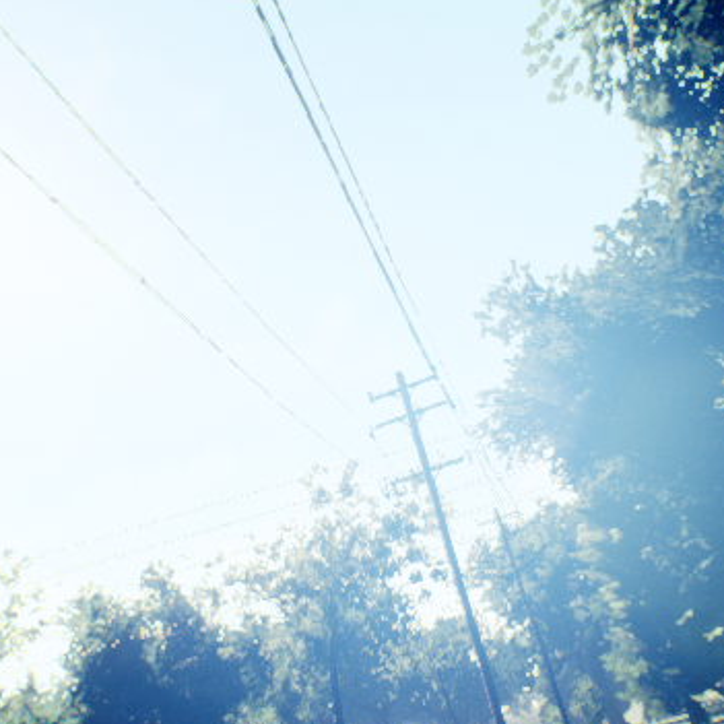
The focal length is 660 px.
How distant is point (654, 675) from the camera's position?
170 feet

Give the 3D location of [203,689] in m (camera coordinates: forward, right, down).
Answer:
(66.57, -15.71, 33.14)

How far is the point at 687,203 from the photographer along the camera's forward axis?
23.9 metres

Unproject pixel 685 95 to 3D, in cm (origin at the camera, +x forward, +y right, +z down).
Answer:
(2171, 1089, -884)

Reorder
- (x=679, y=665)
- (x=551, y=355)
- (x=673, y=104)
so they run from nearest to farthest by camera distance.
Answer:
1. (x=673, y=104)
2. (x=551, y=355)
3. (x=679, y=665)

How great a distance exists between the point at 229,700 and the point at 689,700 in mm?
43557

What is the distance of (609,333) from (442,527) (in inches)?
1155

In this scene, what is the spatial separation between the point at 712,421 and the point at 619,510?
1859cm

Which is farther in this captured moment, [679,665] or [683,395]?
[679,665]

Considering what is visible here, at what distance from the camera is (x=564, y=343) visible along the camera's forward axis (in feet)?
145

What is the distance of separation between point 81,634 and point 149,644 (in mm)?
7780

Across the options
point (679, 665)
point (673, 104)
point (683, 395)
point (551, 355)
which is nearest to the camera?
point (673, 104)

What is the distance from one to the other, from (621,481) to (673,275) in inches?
1365

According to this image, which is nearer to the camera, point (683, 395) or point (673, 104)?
point (673, 104)

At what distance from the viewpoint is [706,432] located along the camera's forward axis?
4373 centimetres

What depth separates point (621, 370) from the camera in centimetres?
4432

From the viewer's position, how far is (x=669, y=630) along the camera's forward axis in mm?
54757

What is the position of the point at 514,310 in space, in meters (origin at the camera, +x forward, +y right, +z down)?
(48.74, 11.56, -3.75)

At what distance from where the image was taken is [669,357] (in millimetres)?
44208

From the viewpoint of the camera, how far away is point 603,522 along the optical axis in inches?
2379

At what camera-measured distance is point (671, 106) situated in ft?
73.6

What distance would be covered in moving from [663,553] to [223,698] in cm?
4352
